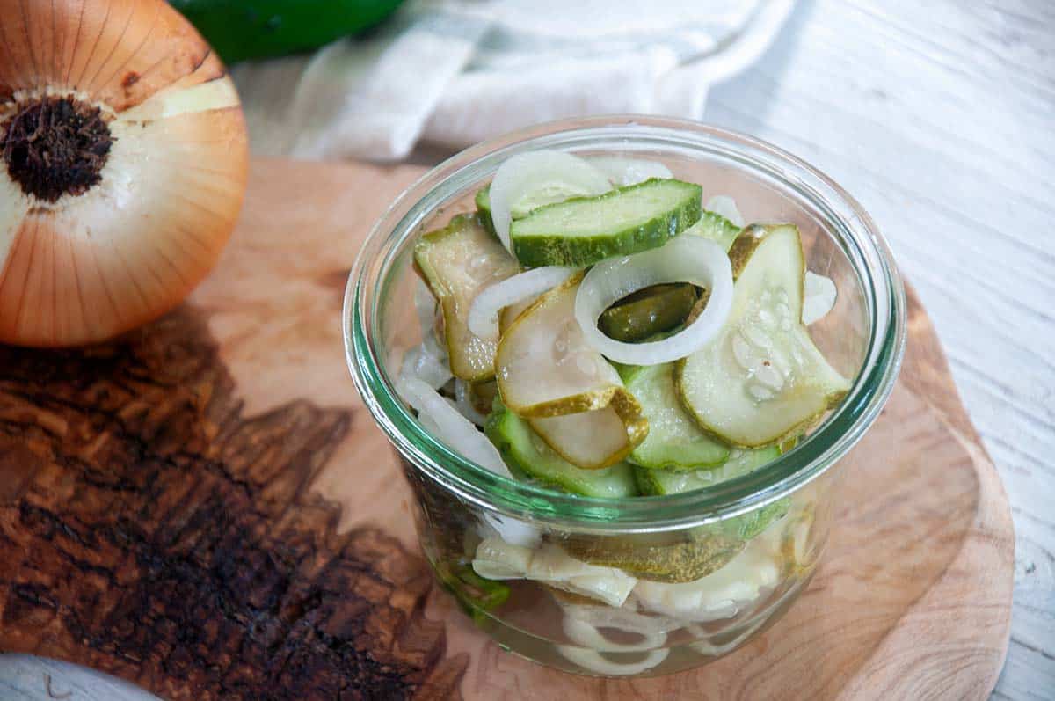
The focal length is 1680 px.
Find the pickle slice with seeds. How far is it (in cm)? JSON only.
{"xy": [760, 351], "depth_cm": 32.4}
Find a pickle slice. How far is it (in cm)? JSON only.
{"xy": [676, 546], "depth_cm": 31.5}
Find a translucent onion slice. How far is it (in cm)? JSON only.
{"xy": [465, 447], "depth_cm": 33.0}
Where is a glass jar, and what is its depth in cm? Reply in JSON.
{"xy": [631, 543], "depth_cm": 31.3}
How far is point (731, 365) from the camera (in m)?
0.32
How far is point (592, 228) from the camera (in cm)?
31.9
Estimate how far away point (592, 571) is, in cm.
32.0
